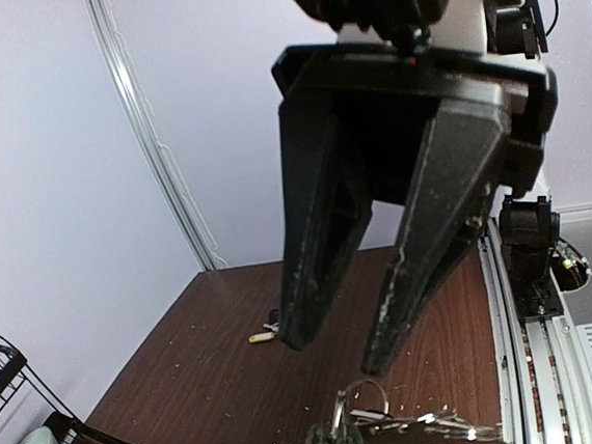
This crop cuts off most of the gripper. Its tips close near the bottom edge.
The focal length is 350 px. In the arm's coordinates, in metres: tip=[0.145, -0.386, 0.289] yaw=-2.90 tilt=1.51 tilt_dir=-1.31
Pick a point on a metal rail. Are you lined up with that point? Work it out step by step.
Metal rail: pixel (529, 342)
Spot straight below the gripper: below the image
Gap right in the image ~ 0.186 m
Gap up in the image ~ 0.250 m
Image right, in the arm's axes = (cos(yaw), sin(yaw)) = (cos(-2.90), sin(-2.90)) = (-0.971, -0.239)
Image up, in the arm's axes = (-sin(yaw), cos(yaw)) = (0.239, -0.971)
Move = gap right * image right + gap up * image up = 0.186 * (-0.971, -0.239) + 0.250 * (0.239, -0.971) = (-0.121, -0.287) m
Goal = tip + move = (0.145, -0.386) + (-0.121, -0.287) = (0.024, -0.673) m
Distance to move = sqrt((-0.121)**2 + (-0.287)**2) = 0.311 m
Lined up (within 0.02 m)? 0.311 >= 0.02, so no
